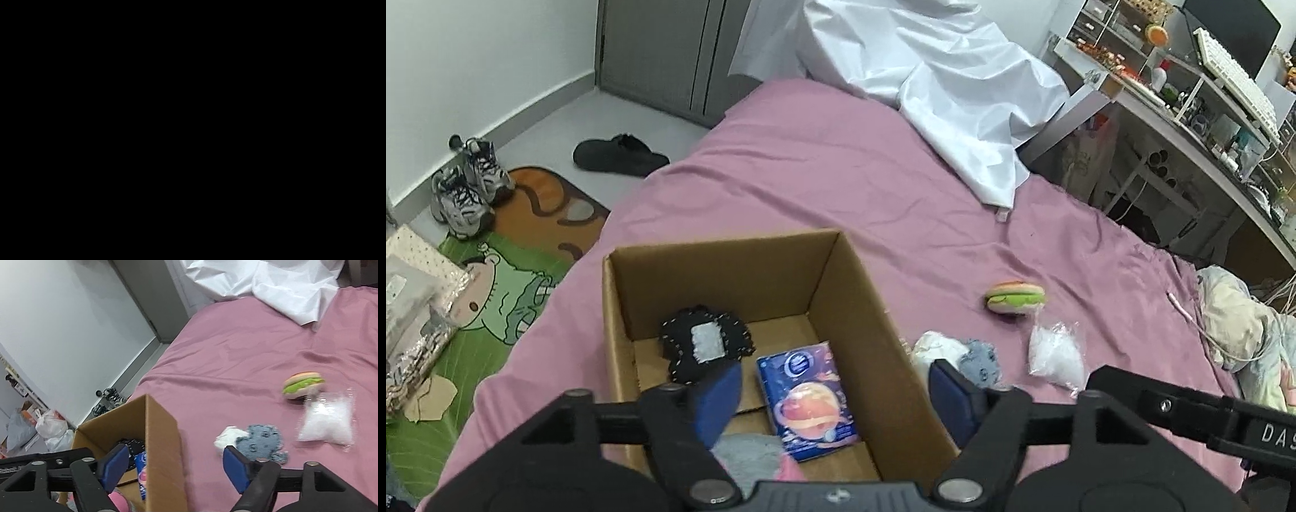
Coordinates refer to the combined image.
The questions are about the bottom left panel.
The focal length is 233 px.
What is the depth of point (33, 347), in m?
1.12
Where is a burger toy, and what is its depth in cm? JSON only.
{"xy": [304, 384], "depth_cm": 26.3}
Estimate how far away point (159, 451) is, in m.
0.27
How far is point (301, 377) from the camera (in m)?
0.27
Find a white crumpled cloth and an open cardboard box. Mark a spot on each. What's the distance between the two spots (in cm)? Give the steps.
White crumpled cloth: at (229, 437), depth ~ 28.9 cm
Open cardboard box: at (163, 437), depth ~ 29.5 cm
Difference across the image ~ 8.6 cm
Depth difference = 29.5 - 28.9 = 0.6 cm
Total distance = sqrt(difference across the image**2 + depth difference**2) = sqrt(8.6**2 + 0.6**2) = 8.6 cm
